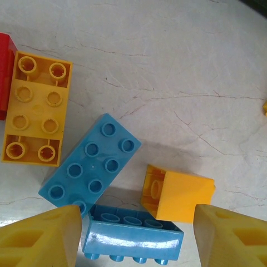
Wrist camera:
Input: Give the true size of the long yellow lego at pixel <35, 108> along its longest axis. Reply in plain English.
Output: The real-world length of the long yellow lego at pixel <35, 108> comes to approximately 63 mm.
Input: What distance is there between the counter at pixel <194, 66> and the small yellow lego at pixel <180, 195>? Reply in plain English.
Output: In the real scene, the counter at pixel <194, 66> and the small yellow lego at pixel <180, 195> are separated by 104 mm, point to point.
